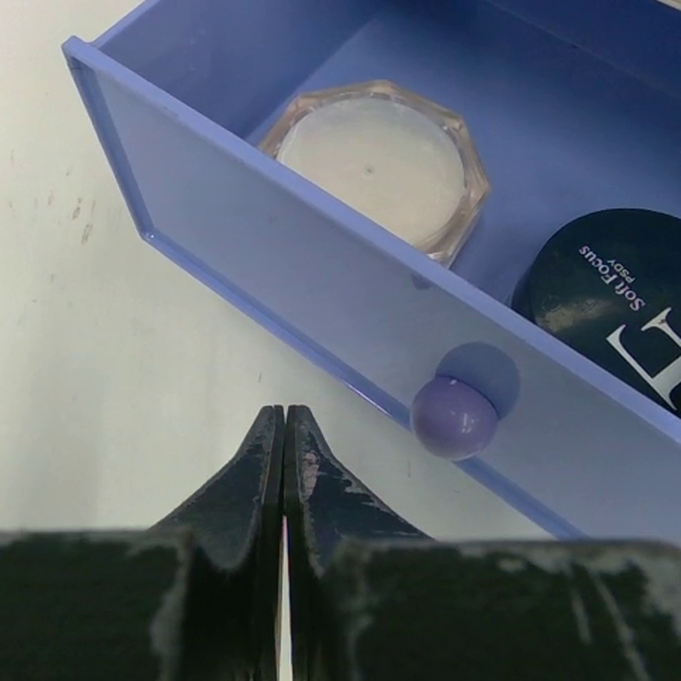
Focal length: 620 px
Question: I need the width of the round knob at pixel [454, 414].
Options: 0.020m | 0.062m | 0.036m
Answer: 0.020m

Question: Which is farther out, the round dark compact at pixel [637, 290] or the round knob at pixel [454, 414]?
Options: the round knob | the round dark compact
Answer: the round dark compact

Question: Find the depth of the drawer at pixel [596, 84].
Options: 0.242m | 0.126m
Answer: 0.242m

